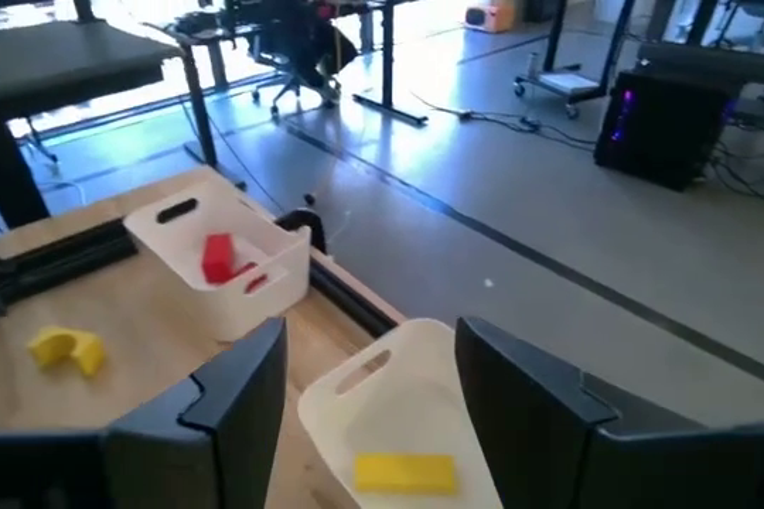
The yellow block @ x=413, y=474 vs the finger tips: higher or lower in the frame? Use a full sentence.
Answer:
In the frame, the yellow block @ x=413, y=474 appears lower than the finger tips.
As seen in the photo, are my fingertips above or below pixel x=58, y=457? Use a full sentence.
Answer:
The fingertips appear above pixel x=58, y=457 in the photo.
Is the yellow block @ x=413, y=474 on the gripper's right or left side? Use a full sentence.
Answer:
To reach the yellow block @ x=413, y=474, the hand has to go right.
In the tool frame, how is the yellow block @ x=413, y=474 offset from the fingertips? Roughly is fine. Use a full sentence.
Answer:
Move 0.05 m to the right, 0.22 m down and 0.16 m forward.
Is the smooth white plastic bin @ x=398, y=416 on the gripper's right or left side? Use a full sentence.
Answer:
To reach the smooth white plastic bin @ x=398, y=416, the hand has to go right.
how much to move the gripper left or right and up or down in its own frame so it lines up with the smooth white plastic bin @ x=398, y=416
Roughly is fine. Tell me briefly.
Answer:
Move 0.04 m to the right and 0.21 m down.
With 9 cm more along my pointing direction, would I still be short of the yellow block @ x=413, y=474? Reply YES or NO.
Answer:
YES
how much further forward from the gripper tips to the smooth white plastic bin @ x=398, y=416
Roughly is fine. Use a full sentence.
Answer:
Depth-wise, along the approach, the smooth white plastic bin @ x=398, y=416 lies in front of the fingers by 0.23 m.
